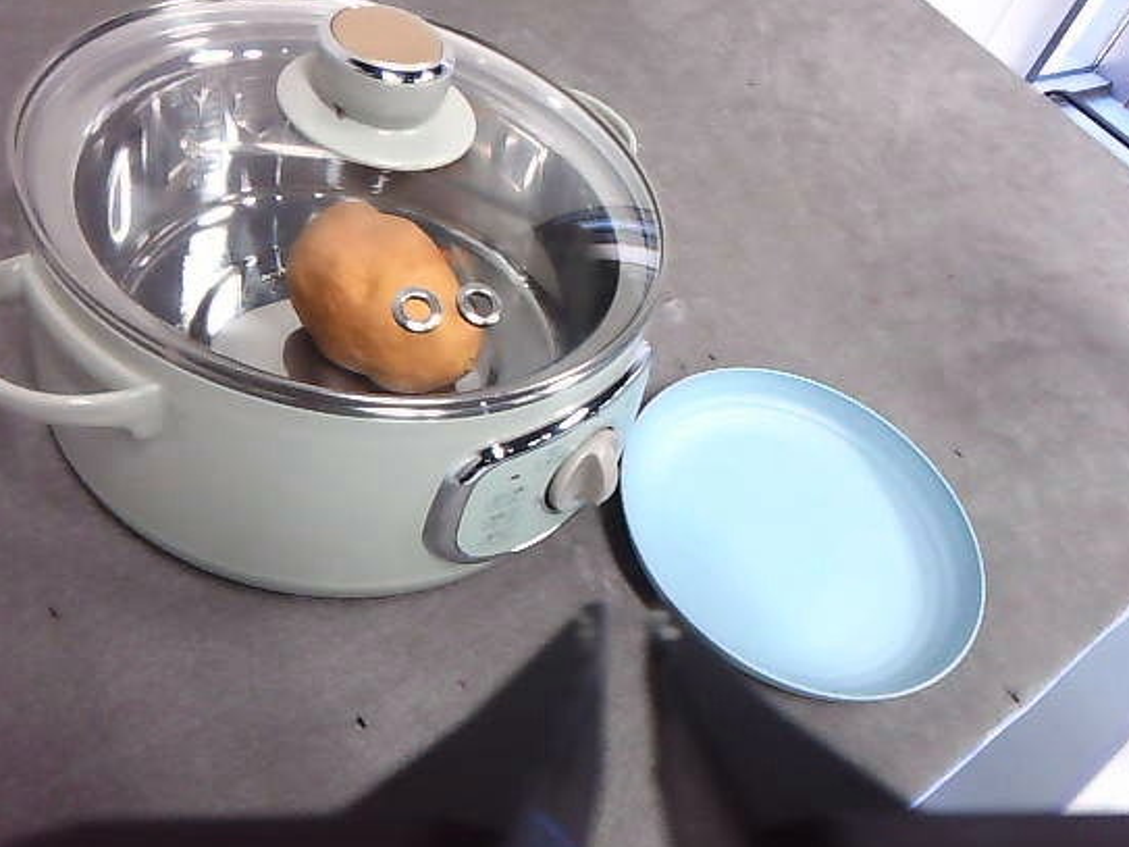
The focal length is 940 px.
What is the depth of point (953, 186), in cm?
80.2
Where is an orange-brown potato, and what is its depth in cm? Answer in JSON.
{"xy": [358, 254], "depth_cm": 37.8}
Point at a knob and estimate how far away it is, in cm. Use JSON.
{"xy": [585, 477], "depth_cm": 37.0}
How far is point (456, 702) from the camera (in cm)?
39.0
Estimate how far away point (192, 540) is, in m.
0.35
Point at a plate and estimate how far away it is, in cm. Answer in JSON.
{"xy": [793, 525], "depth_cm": 49.6}
